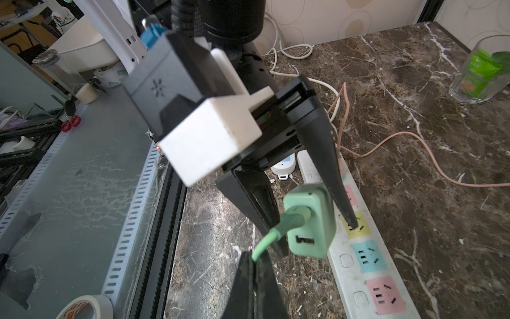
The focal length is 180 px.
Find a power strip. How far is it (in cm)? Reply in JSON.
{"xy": [374, 295], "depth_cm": 22.8}
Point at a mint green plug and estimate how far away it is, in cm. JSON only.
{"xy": [310, 238], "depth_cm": 11.9}
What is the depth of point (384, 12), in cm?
57.6
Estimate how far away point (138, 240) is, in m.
0.354
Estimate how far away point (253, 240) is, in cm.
31.6
